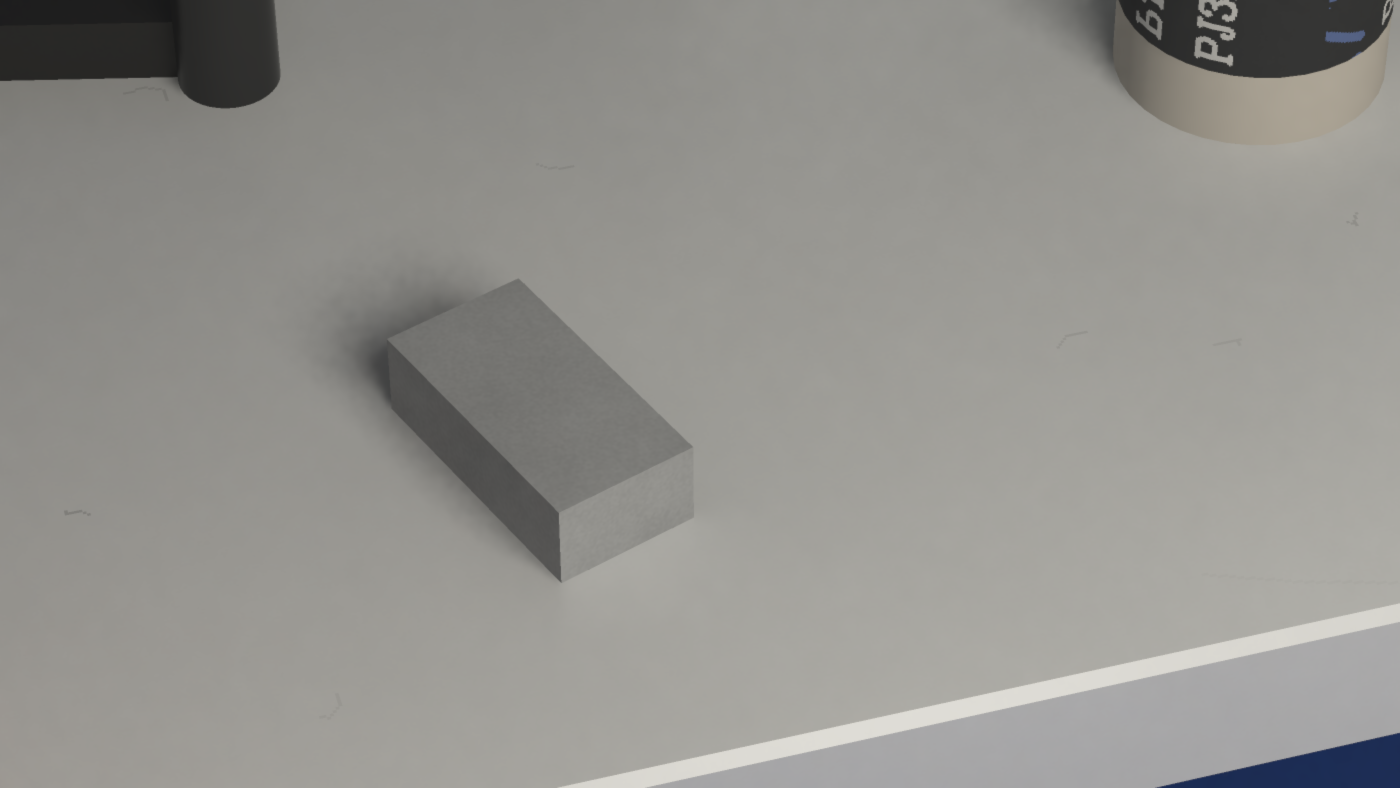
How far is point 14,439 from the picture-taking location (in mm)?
759

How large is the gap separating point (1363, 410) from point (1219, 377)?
2.4cm

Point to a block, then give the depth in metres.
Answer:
(541, 429), 0.737 metres

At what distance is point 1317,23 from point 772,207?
0.321 feet

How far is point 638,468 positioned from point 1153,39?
138 millimetres

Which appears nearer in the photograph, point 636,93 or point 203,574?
point 203,574

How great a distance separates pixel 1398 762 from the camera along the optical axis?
1836mm

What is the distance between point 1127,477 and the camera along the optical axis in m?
0.751

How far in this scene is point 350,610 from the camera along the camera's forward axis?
730mm

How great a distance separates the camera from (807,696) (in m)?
0.716

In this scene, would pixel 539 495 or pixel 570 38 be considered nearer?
pixel 539 495

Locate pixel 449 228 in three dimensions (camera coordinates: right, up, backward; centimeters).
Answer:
(-4.3, 2.8, -79.7)

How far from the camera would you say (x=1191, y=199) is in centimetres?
80.1

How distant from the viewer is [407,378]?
2.470ft

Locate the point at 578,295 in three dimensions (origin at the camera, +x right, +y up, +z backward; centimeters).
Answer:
(-2.0, 1.7, -78.4)

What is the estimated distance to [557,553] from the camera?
0.730 meters

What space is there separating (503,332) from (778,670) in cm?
7.7

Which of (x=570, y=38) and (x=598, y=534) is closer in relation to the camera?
(x=598, y=534)
